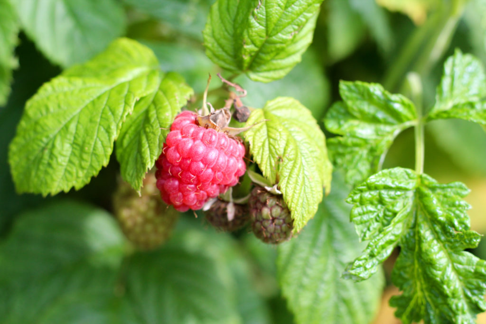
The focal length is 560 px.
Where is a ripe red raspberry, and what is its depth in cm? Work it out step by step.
Pixel: (197, 163)
Opposite edges: (173, 204), (216, 130)
Span in the image = √((216 - 173)² + (204 - 130)²) = 86 px
Physical span ≈ 1.7 cm
Distance = focal length · physical span / span in the image = 560 · 1.7 / 86 = 11.1 cm
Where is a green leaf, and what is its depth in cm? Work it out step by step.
Pixel: (80, 118)
Opposite edges: (17, 189), (144, 47)
Span in the image = √((144 - 17)² + (189 - 47)²) = 191 px
Physical span ≈ 4.1 cm
Distance = focal length · physical span / span in the image = 560 · 4.1 / 191 = 12.0 cm
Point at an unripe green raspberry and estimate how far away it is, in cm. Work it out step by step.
Pixel: (144, 215)
Opposite edges: (124, 181), (160, 245)
Span in the image = √((160 - 124)² + (245 - 181)²) = 73 px
Physical span ≈ 2.1 cm
Distance = focal length · physical span / span in the image = 560 · 2.1 / 73 = 16.1 cm
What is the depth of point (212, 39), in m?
0.122
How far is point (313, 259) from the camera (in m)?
0.150
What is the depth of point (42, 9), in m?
0.152
